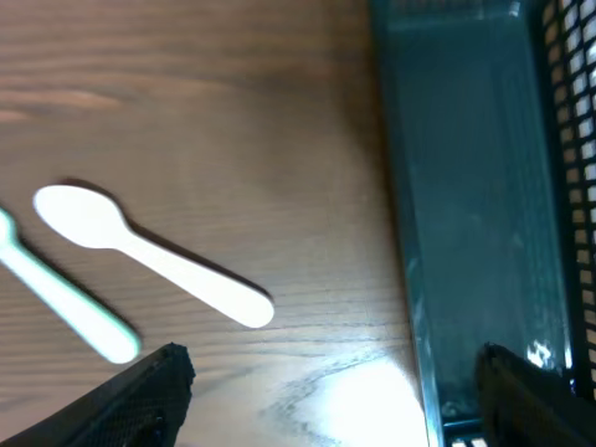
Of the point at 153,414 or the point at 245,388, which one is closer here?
the point at 153,414

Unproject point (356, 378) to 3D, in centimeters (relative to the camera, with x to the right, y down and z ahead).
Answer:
(3.9, 10.1, 26.1)

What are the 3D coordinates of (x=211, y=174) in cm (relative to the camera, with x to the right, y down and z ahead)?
(-5.5, -3.2, 26.6)

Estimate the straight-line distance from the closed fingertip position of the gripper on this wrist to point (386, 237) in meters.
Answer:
0.173

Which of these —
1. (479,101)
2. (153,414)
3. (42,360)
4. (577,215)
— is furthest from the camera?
(42,360)

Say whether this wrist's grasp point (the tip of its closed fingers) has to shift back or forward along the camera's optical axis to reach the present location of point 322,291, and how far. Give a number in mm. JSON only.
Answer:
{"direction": "forward", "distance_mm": 167}

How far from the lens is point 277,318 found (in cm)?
26.4

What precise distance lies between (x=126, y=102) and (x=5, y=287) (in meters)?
0.144

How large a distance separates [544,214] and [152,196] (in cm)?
25.4

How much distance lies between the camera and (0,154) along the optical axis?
10.82 inches

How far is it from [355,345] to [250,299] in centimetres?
7.5

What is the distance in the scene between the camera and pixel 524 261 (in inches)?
9.80

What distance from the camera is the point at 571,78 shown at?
0.711ft

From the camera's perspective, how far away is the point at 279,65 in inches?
10.32

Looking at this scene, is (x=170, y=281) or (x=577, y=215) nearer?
(x=577, y=215)

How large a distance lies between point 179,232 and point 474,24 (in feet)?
0.766

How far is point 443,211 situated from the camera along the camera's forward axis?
0.252 meters

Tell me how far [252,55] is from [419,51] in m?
0.107

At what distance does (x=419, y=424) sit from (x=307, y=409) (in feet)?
0.243

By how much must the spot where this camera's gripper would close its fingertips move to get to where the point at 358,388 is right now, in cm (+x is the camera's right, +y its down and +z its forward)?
(3.3, 7.4, 16.6)

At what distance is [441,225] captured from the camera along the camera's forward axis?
252 mm

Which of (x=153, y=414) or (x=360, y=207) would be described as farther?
(x=360, y=207)

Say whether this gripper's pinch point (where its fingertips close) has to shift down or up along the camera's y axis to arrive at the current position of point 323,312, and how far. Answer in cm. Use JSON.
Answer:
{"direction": "down", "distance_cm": 2.4}

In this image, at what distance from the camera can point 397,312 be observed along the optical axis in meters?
0.259

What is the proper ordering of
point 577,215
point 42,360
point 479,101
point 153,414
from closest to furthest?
point 153,414, point 577,215, point 479,101, point 42,360

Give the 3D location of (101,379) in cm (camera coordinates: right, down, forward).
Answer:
(-12.8, 10.2, 27.2)

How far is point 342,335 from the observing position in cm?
26.1
